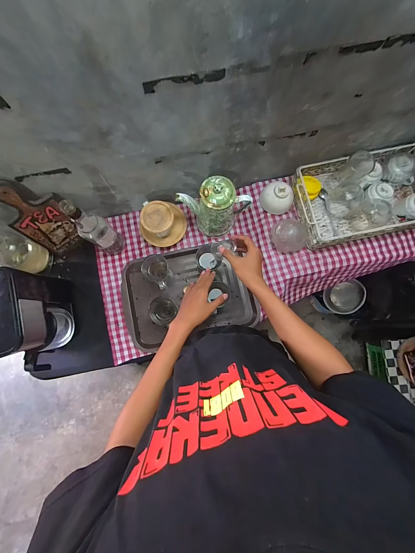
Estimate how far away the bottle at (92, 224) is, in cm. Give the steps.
Edge pixels: (58, 206), (124, 247)
True size across the line of sight ~ 21.8 cm
Size in the image = sqrt((124 - 58)**2 + (247 - 206)**2) = 78 px
Focal length ~ 230 px
Depth = focal length * true size / size in the image = 230 * 21.8 / 78 = 64.3 cm
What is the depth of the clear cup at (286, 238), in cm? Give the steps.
Edge pixels: (269, 236), (307, 236)
True size across the line of sight ~ 12.0 cm
Size in the image = 307 - 269 = 38 px
Depth = focal length * true size / size in the image = 230 * 12.0 / 38 = 72.6 cm
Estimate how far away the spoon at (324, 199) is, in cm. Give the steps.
Edge pixels: (321, 189), (334, 236)
True size across the line of sight ~ 16.5 cm
Size in the image = sqrt((334 - 321)**2 + (236 - 189)**2) = 49 px
Depth = focal length * true size / size in the image = 230 * 16.5 / 49 = 77.4 cm
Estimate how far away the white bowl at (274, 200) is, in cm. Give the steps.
Edge pixels: (259, 197), (293, 197)
True size across the line of sight ~ 11.3 cm
Size in the image = 293 - 259 = 34 px
Depth = focal length * true size / size in the image = 230 * 11.3 / 34 = 76.4 cm
